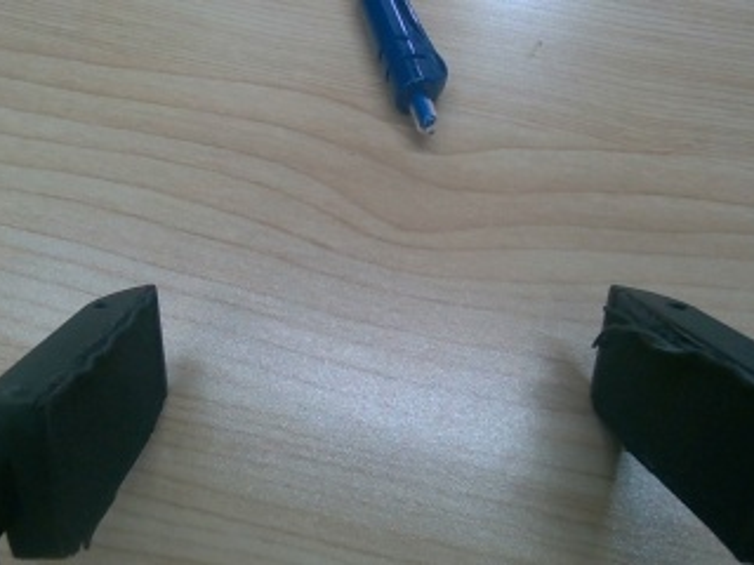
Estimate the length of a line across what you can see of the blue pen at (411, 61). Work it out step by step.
Actual size ≈ 1.4 cm
Edge pixels: (384, 71), (436, 54)
Apparent size = √((436 − 384)² + (71 − 54)²) = 55 px
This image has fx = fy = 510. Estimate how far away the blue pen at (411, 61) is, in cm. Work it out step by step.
Depth = focal length × actual size / apparent size = 510 × 1.4 / 55 = 13.0 cm
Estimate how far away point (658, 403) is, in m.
0.07
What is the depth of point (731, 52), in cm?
14.6
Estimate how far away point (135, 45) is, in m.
0.15
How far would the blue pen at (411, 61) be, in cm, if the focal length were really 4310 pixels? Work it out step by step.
Depth = focal length × actual size / apparent size = 4310 × 1.4 / 55 = 109.7 cm
